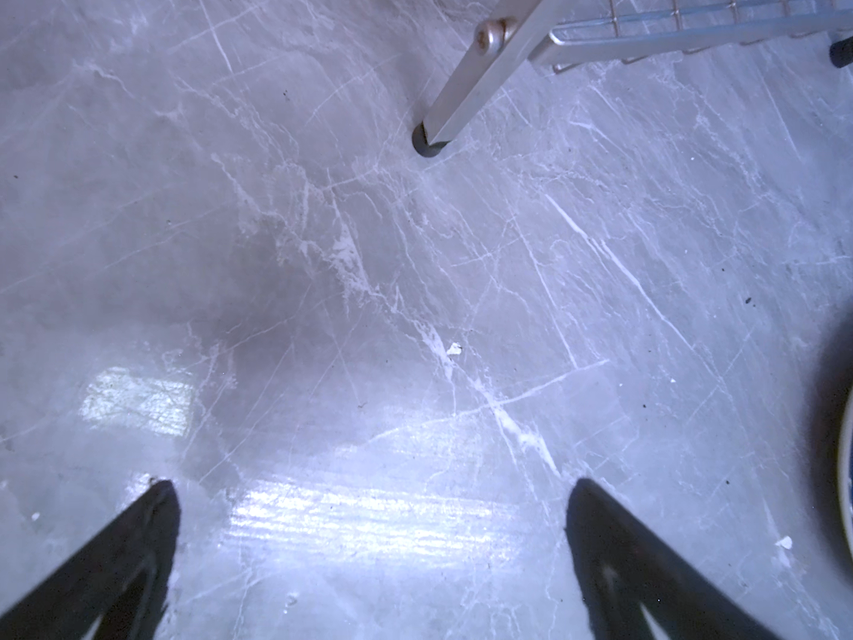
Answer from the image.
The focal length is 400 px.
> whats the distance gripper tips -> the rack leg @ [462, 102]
5.0 inches
